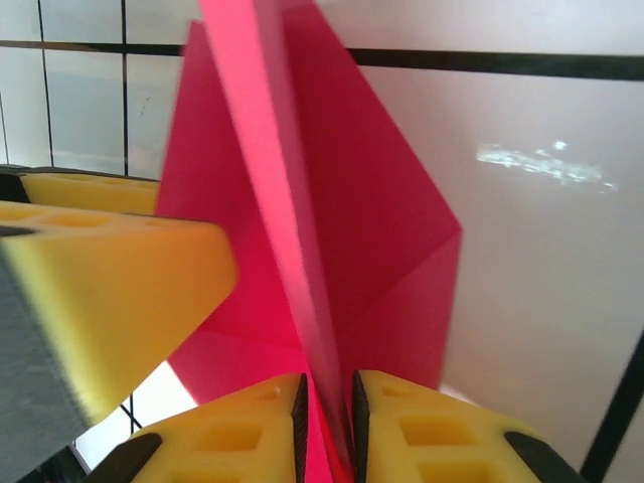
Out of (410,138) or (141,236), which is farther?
(410,138)

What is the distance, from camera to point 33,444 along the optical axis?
0.067 m

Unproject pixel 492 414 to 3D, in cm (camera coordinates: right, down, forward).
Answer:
(3.0, 2.9, 6.9)

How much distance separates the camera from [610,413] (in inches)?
3.02

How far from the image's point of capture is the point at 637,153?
68mm

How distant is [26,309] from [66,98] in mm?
208

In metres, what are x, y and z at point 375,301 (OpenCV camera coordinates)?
(0.014, 0.014, 0.101)

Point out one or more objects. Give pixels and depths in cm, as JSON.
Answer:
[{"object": "paper", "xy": [372, 231], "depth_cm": 9.9}]

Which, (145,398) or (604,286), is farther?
(145,398)

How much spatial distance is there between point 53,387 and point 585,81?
0.106 m

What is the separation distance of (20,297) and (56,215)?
0.025 m

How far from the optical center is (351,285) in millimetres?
103

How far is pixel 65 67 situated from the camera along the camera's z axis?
8.41 inches

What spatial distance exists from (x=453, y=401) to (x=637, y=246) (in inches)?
1.69

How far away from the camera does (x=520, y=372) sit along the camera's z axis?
8.7cm

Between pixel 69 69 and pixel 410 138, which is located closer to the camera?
pixel 410 138

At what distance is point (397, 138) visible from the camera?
0.313 feet

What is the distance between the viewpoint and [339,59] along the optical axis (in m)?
0.100
